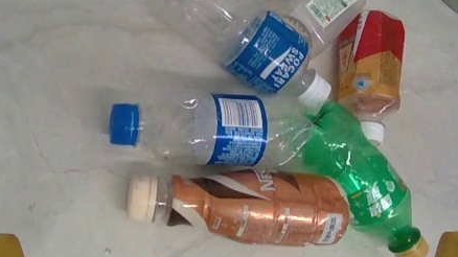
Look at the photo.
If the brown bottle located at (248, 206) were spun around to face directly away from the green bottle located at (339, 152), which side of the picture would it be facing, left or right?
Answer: left
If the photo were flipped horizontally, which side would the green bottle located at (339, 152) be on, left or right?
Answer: left
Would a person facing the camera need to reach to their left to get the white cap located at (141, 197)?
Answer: no
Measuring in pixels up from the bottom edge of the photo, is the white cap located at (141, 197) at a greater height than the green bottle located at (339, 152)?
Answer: no
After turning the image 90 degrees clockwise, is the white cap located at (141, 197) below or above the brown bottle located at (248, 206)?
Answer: above
